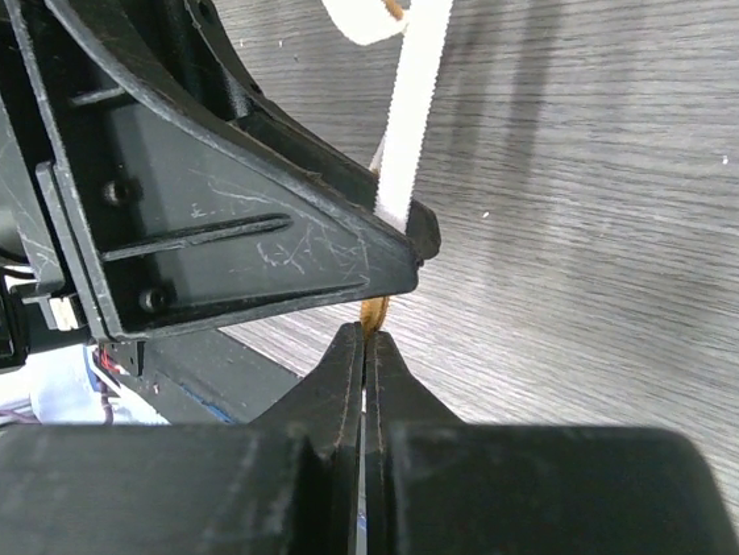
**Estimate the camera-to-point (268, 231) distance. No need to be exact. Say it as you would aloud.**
Thirteen centimetres.

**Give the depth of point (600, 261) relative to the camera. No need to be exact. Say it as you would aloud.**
Seventeen centimetres.

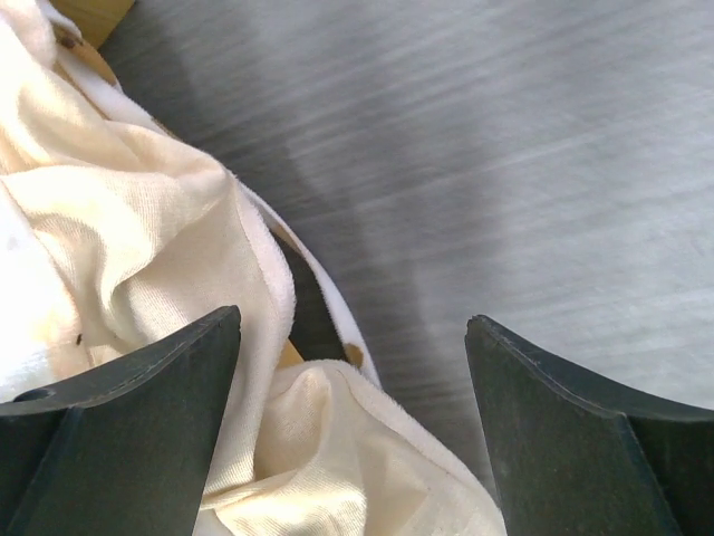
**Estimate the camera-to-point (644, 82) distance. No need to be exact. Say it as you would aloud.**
Seventeen centimetres.

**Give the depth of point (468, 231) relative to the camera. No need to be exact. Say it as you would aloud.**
Twenty centimetres.

